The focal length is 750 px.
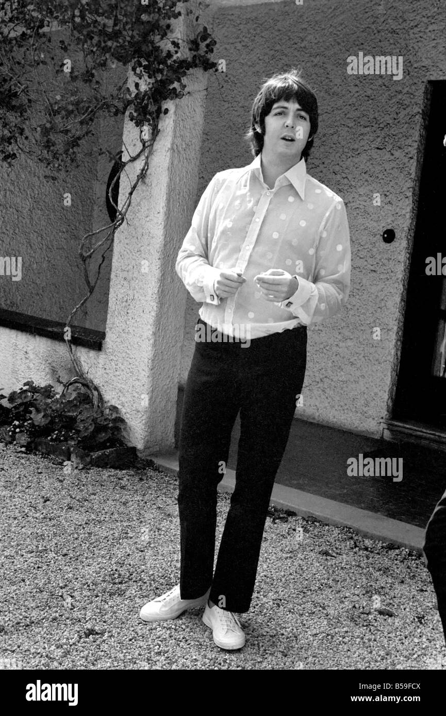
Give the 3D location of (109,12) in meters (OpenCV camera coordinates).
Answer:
(-0.65, -1.99, 4.32)

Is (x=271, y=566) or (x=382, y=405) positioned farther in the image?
(x=382, y=405)

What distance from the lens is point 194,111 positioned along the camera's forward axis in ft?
15.2

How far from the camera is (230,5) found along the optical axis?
4.81 metres

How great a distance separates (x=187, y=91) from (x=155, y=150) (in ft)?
1.31

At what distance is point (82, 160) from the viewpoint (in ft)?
24.0

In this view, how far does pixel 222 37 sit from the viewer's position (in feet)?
18.8

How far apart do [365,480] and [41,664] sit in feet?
8.25

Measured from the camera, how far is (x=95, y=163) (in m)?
7.38

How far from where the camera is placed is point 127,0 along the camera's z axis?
423 cm

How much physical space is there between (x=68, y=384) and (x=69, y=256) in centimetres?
256

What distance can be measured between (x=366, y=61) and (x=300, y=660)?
402 cm

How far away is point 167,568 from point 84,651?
741mm

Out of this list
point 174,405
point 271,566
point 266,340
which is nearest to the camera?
point 266,340

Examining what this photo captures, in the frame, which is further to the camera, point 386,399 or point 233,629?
point 386,399

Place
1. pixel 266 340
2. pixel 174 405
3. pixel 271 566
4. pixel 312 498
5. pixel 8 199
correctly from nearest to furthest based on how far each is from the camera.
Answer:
1. pixel 266 340
2. pixel 271 566
3. pixel 312 498
4. pixel 174 405
5. pixel 8 199

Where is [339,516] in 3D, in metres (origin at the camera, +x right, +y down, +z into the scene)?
(0.60, 0.82, 3.86)

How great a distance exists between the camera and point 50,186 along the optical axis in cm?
699

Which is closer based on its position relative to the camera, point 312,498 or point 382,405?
point 312,498

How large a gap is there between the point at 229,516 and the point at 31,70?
4.24 metres

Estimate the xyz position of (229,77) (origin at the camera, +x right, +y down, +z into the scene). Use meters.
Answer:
(0.05, -2.17, 5.80)

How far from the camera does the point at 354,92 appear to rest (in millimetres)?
5203

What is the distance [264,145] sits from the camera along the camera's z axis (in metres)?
2.60
